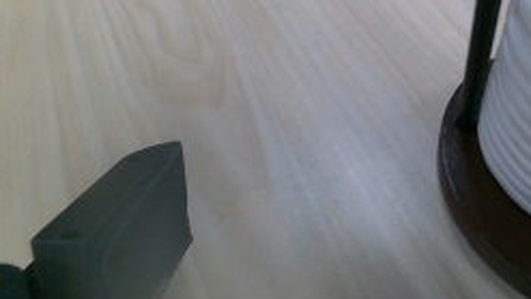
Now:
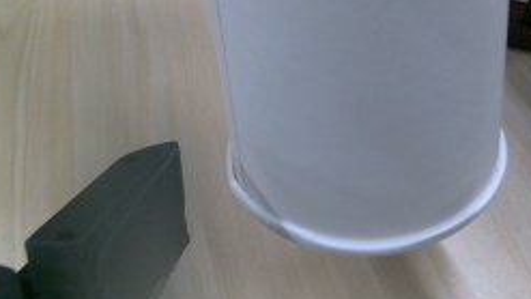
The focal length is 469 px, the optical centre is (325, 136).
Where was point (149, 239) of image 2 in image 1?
on the gripper
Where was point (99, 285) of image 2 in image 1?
on the gripper
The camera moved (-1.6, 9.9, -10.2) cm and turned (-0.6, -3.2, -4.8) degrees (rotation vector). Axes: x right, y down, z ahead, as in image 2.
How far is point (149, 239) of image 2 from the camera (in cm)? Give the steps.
Same point in image 1: it moves with the camera, so can't triangulate
Depth ≈ 8.0 cm
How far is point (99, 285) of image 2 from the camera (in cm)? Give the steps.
Same point in image 1: it moves with the camera, so can't triangulate
Depth ≈ 6.5 cm
